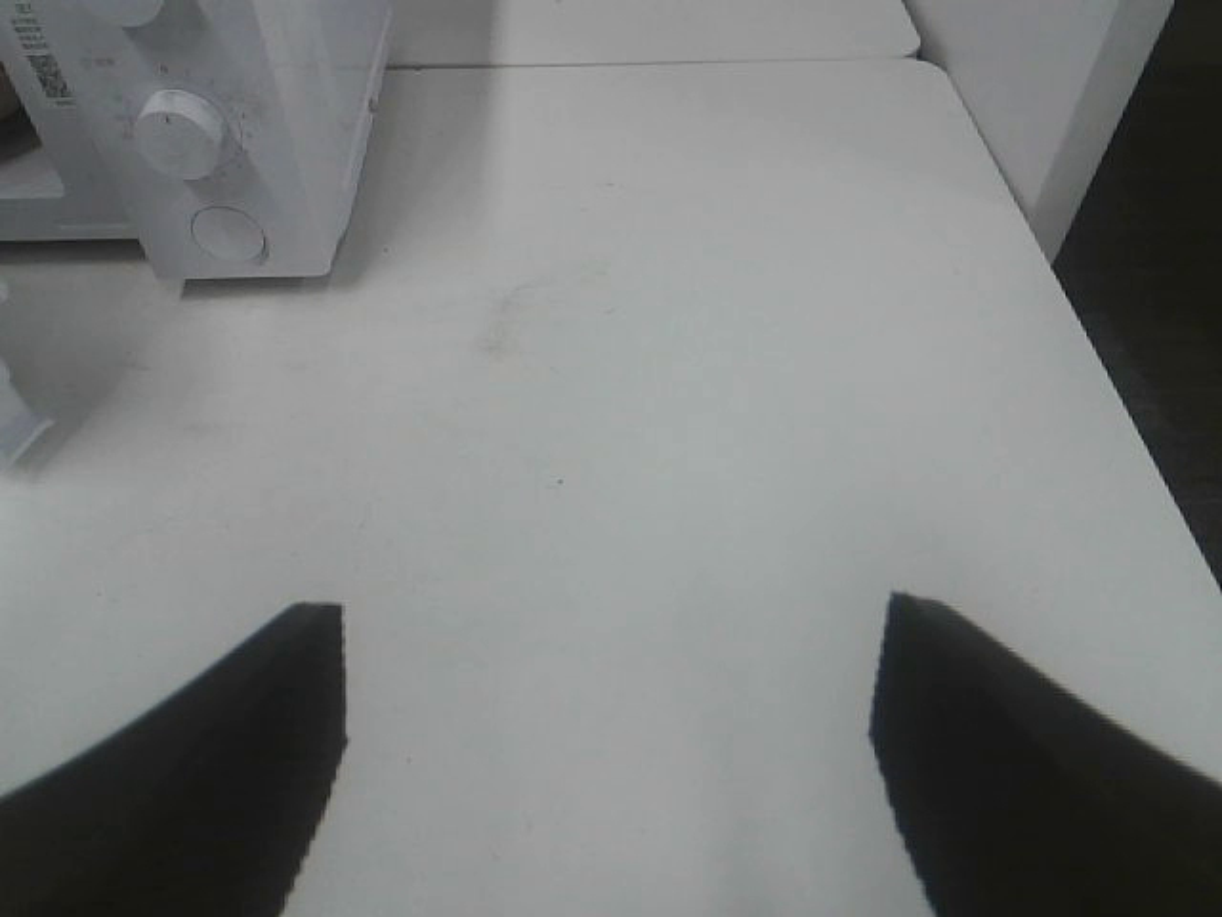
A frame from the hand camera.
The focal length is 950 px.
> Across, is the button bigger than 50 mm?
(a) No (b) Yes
a
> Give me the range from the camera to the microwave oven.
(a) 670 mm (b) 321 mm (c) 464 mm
c
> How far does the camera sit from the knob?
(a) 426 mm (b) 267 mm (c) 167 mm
a
